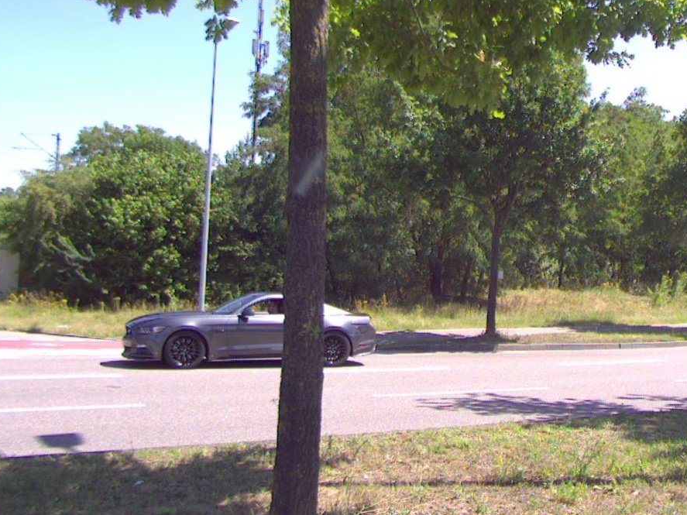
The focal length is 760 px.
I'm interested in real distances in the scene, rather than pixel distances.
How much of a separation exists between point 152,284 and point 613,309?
17.4 meters

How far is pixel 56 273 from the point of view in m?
28.7

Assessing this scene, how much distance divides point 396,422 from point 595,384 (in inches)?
187

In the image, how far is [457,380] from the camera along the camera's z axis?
11.8m

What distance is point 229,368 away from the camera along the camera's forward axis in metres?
13.3

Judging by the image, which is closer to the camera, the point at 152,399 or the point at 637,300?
the point at 152,399

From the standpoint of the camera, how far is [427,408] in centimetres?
901

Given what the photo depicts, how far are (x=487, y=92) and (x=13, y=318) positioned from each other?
71.8ft

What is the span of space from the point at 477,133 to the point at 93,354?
1101cm

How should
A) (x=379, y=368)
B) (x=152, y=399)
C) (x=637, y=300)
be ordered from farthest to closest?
(x=637, y=300) → (x=379, y=368) → (x=152, y=399)

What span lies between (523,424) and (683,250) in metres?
37.3

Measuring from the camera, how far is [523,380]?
1177 cm

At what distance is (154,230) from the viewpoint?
26.6m

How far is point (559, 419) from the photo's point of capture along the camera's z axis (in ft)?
24.1

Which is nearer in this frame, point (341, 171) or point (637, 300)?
point (341, 171)

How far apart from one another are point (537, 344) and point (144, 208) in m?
14.1

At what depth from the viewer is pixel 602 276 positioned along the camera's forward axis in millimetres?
41215

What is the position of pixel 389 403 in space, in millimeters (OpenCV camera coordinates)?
(585, 1728, 9336)

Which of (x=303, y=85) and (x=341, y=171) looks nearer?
(x=303, y=85)

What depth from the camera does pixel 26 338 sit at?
18.8 meters

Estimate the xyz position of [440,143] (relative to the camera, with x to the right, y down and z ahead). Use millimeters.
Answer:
(2481, -2764, 19215)

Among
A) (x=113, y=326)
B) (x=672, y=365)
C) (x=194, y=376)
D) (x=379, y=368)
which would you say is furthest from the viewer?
(x=113, y=326)

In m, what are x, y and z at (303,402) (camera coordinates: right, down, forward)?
(-0.47, 1.70, 9.39)
